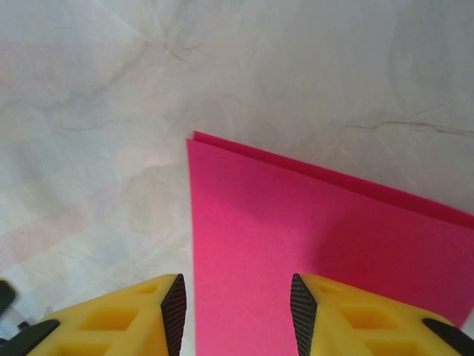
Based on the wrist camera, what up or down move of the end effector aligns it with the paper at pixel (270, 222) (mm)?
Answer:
Up: 13 millimetres
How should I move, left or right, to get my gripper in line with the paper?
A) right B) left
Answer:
A
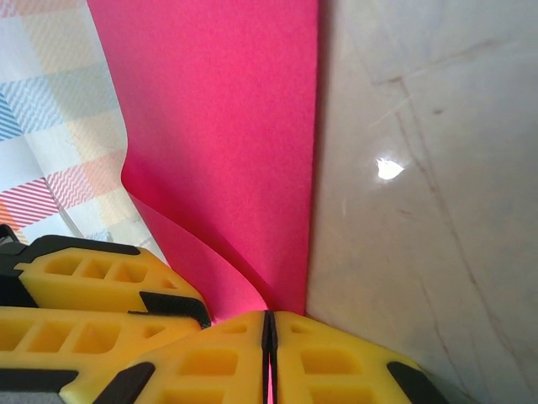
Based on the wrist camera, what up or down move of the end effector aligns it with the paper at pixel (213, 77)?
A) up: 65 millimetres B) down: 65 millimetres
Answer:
A
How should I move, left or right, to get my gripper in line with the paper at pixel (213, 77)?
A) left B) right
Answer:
A
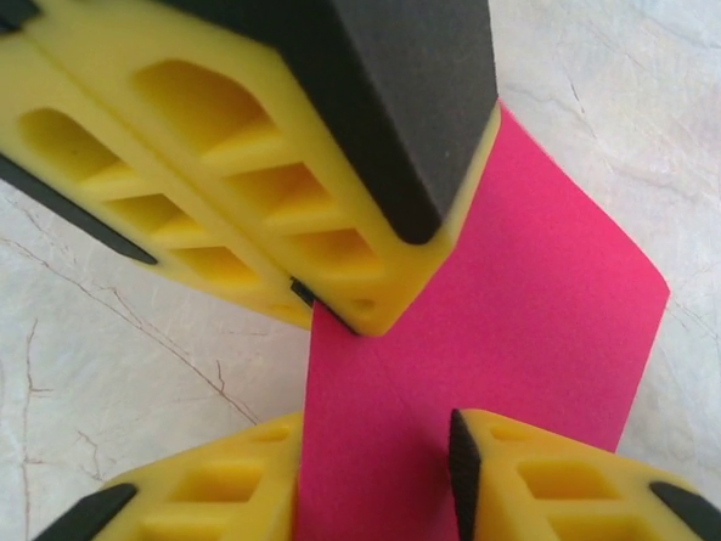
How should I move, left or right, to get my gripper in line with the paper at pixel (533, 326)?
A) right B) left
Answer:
A
